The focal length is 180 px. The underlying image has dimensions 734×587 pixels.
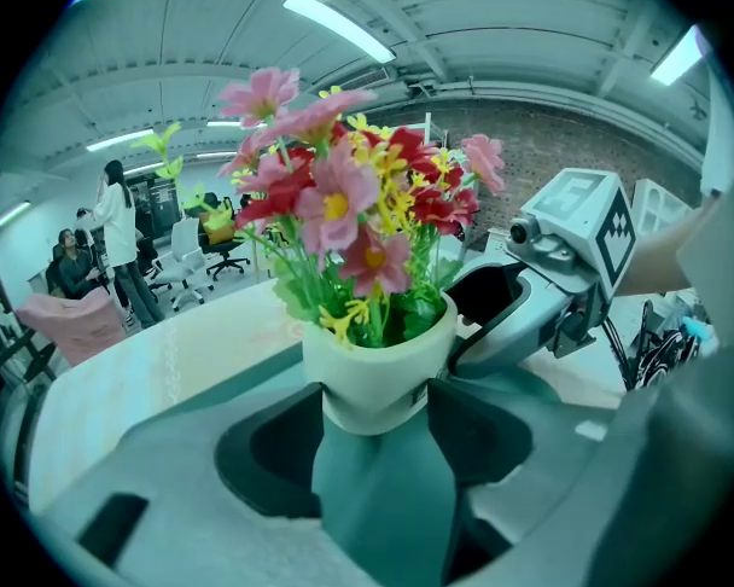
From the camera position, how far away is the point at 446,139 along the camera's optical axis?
6.795 feet

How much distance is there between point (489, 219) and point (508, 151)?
3.274 ft

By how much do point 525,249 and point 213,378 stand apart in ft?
1.05

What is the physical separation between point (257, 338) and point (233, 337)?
0.04 metres

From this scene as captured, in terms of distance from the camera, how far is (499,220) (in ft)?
7.04

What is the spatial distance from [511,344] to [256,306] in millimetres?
314

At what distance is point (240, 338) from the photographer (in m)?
0.20

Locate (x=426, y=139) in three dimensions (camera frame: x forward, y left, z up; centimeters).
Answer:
(177.4, -70.8, 187.5)

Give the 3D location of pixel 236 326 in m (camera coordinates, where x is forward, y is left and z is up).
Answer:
(0.218, 0.178, -0.045)

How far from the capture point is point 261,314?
0.804 feet

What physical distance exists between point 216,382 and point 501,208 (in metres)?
3.07

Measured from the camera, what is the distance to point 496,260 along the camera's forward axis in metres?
0.16

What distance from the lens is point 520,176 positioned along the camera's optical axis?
172.7 cm

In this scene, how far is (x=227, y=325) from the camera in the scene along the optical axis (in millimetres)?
218

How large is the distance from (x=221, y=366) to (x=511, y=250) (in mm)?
317

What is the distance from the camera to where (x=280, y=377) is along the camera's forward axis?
0.550 ft

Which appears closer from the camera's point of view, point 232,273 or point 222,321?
point 222,321

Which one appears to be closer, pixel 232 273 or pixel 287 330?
pixel 287 330

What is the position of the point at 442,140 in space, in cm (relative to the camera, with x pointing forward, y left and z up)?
(208.8, -107.7, 223.2)

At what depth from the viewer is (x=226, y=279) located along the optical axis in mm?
2104
